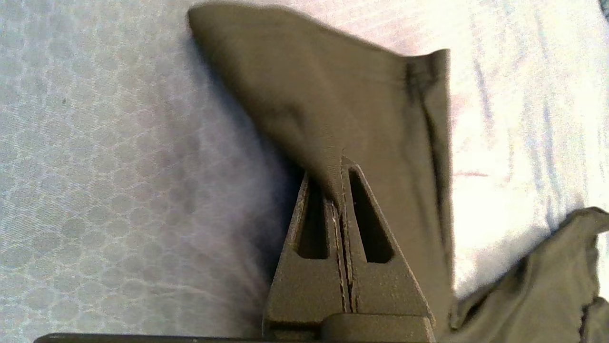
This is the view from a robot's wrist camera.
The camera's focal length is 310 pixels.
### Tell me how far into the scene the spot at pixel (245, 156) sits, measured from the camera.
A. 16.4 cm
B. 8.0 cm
A. 16.4 cm

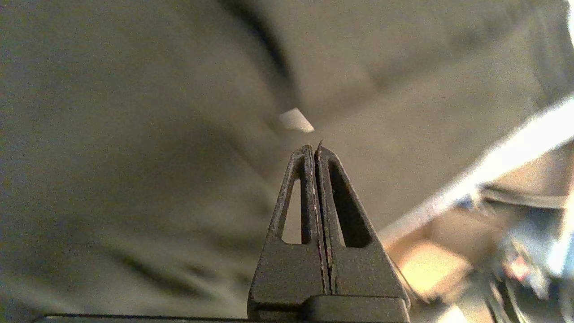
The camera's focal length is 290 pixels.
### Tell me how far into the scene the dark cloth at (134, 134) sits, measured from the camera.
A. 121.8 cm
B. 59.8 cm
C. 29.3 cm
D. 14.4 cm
D. 14.4 cm

